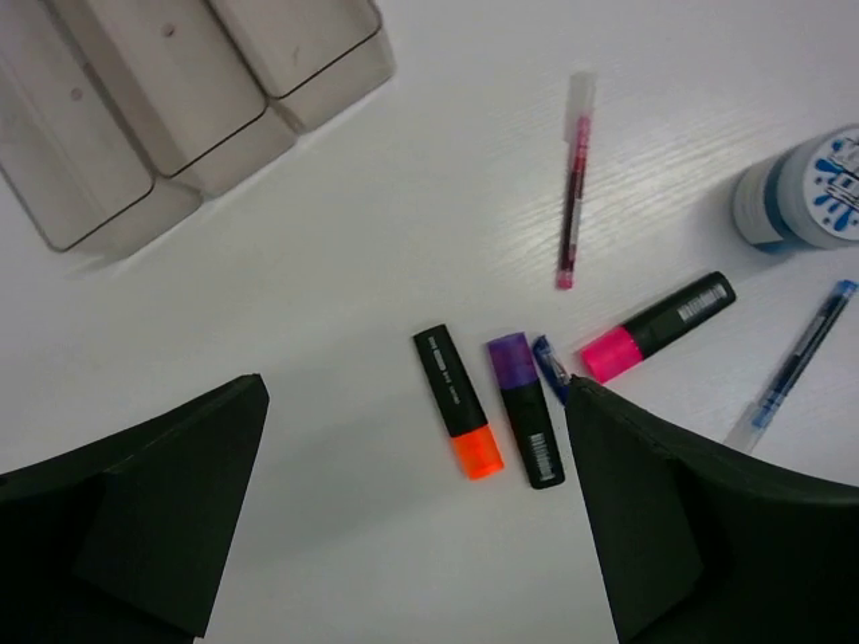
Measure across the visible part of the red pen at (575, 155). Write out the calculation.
Real span ≈ 14.3 cm
Endpoints: (562, 289), (584, 71)
Apparent span = sqrt((584 - 562)^2 + (289 - 71)^2) = 219 px
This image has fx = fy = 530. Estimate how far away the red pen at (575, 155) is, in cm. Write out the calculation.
Depth = focal length * real span / apparent span = 530 * 14.3 / 219 = 34.6 cm
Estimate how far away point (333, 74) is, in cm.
30.6
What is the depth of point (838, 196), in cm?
27.1
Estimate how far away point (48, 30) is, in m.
0.34
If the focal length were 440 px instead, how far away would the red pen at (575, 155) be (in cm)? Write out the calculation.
Depth = focal length * real span / apparent span = 440 * 14.3 / 219 = 28.7 cm
